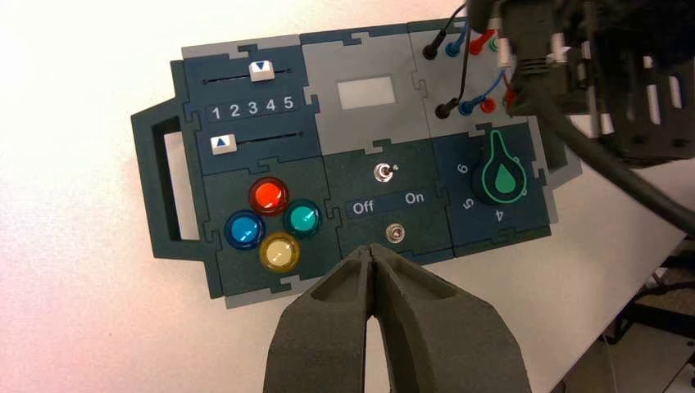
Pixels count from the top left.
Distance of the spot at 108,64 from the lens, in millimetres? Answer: Its depth is about 362 mm.
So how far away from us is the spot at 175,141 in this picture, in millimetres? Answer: It's 361 mm away.
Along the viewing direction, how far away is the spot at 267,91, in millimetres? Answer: 300 mm, roughly.
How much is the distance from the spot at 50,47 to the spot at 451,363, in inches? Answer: I get 18.4 in.
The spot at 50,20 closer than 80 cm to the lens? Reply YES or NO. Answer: YES
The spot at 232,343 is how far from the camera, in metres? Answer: 0.361 m or so.
